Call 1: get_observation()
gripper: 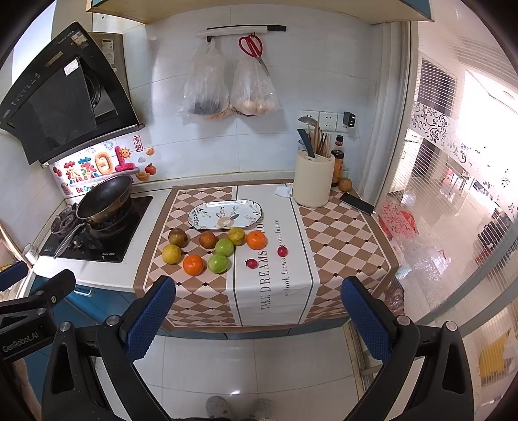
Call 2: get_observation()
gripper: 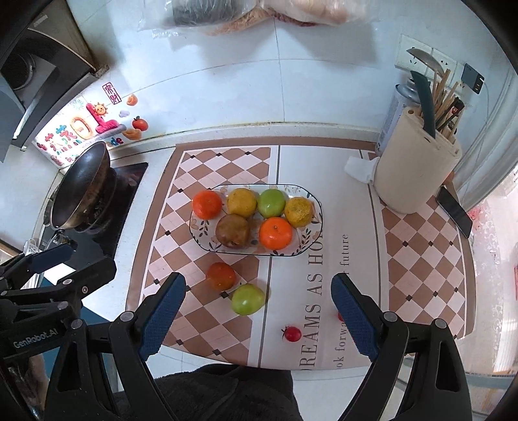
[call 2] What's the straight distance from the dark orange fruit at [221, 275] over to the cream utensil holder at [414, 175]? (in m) 0.404 metres
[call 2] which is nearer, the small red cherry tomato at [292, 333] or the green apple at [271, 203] the small red cherry tomato
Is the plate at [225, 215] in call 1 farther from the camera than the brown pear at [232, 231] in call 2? yes
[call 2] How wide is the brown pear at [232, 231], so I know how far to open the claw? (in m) 0.064 metres
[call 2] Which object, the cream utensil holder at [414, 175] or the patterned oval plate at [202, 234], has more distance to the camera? the patterned oval plate
